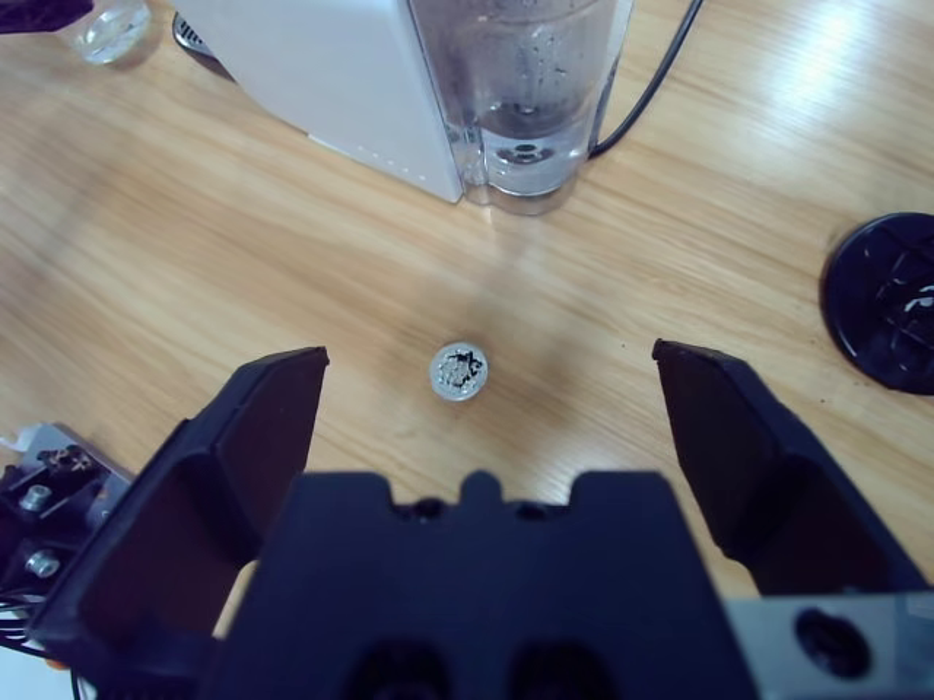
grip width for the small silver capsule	3.5 cm
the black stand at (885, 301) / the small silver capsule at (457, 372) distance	25.2 cm
